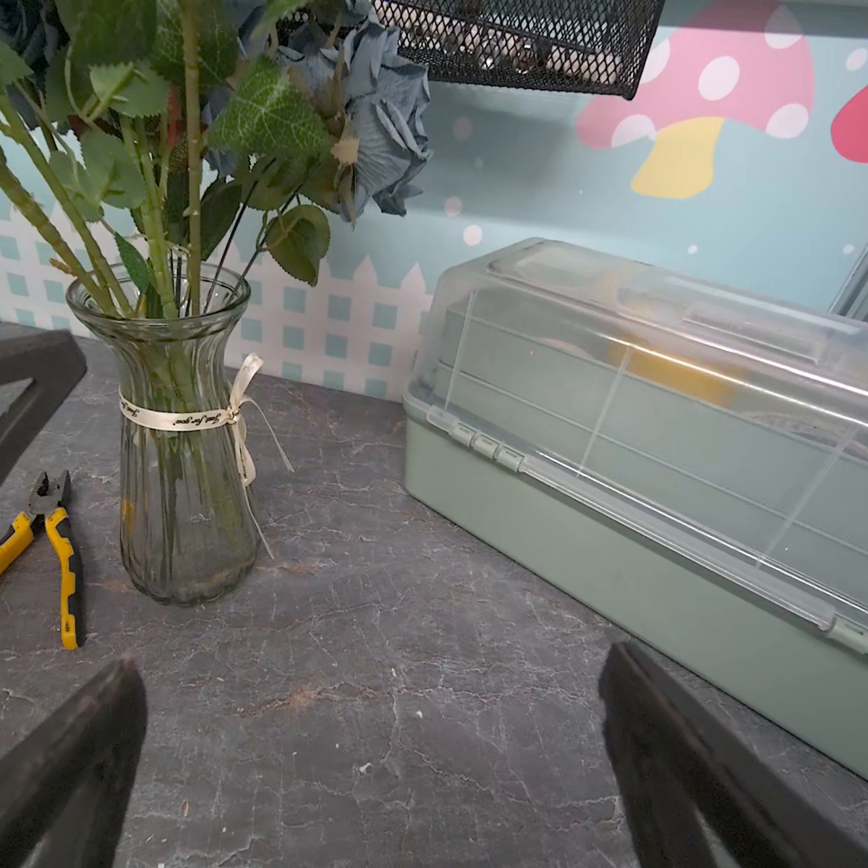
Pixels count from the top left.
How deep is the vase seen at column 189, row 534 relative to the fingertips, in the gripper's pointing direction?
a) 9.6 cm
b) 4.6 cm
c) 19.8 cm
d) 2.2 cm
c
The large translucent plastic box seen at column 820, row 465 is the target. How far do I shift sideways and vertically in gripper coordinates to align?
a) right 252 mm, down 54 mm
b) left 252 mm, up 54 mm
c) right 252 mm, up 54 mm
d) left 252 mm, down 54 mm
a
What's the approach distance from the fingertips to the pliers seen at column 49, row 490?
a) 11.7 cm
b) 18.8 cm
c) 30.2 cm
c
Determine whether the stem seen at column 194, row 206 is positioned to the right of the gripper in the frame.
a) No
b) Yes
a
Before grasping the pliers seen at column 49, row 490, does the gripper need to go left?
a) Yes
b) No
a
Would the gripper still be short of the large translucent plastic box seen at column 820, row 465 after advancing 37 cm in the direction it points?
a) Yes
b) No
b
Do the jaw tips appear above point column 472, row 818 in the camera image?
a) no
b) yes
b
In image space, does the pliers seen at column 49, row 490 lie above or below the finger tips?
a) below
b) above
b
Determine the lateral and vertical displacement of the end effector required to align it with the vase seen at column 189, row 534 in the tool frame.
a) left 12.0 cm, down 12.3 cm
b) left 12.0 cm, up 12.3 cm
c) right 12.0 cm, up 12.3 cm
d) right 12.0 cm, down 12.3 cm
a
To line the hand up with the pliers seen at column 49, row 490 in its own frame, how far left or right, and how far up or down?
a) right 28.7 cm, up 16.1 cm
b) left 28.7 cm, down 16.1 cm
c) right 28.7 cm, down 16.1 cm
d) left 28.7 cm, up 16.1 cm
b
